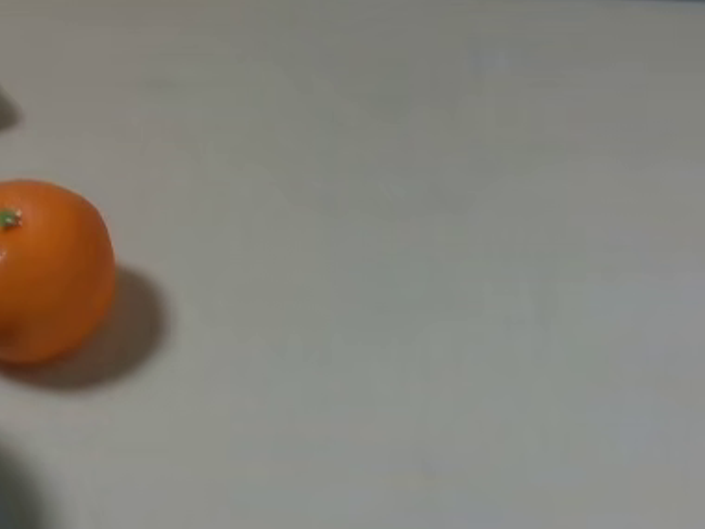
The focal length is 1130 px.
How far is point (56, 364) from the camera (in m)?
0.472
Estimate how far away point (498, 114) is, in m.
0.605
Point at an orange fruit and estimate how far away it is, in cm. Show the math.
Location: (17, 270)
Edge pixels: (16, 180), (16, 362)
Apparent size = 362 - 180 = 182 px
Actual size: about 7.3 cm
Distance = focal length * actual size / apparent size = 1130 * 7.3 / 182 = 45.3 cm
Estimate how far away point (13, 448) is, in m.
0.444
